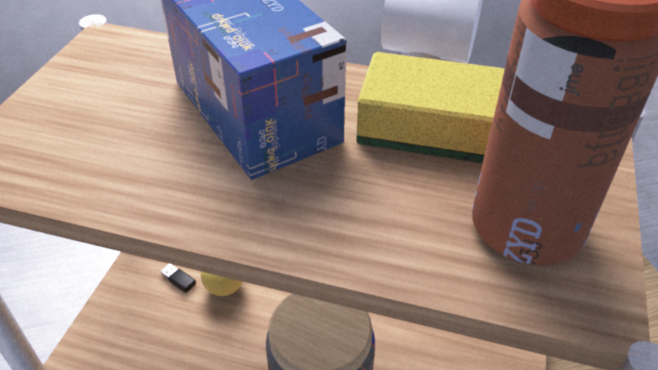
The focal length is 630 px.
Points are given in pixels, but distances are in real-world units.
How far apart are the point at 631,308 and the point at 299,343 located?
0.220 m

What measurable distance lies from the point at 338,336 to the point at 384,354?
0.112 meters

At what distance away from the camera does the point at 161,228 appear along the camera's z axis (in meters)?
0.346

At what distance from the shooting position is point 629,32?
23.0 cm

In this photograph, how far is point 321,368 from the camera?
427 mm

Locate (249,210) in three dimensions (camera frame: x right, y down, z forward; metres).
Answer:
(-0.045, 0.014, 0.356)

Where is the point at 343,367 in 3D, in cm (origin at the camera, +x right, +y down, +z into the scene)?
(1.0, 12.3, 42.9)

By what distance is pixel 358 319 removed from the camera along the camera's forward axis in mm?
455

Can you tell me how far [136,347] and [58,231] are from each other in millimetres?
221

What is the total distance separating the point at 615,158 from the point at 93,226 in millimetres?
267

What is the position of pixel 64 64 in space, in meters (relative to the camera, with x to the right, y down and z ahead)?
(-0.194, -0.088, 0.460)

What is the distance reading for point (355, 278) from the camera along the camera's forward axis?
32.2cm

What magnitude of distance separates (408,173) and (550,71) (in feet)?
0.460

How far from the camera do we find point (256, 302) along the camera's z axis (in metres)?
0.580

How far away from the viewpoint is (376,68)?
0.395 m

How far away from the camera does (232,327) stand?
56.1 cm

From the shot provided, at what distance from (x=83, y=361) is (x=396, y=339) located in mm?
268

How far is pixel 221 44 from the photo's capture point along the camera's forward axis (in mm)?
340
